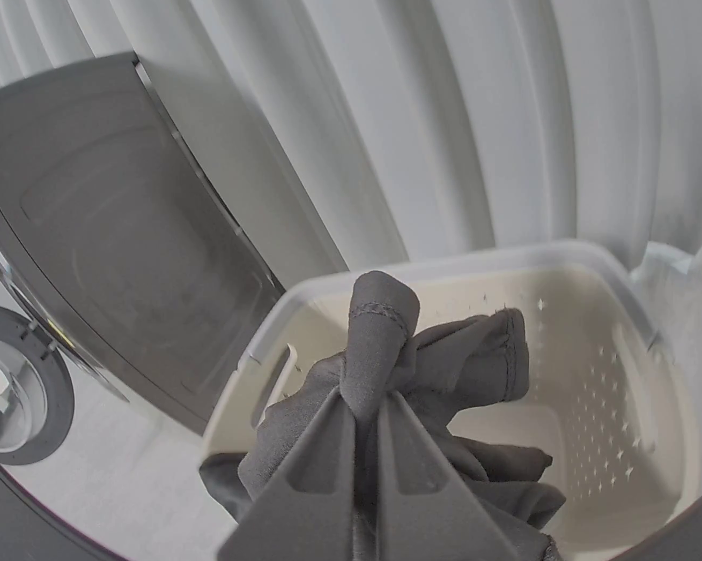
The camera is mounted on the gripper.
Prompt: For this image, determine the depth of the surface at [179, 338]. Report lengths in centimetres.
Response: 45.0

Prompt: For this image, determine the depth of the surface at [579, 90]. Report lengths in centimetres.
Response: 29.2

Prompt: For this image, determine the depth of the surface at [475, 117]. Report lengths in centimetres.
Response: 37.3

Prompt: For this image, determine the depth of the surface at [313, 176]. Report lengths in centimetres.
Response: 49.8

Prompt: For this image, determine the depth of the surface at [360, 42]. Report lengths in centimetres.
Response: 33.3

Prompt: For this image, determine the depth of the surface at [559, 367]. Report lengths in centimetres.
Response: 31.7

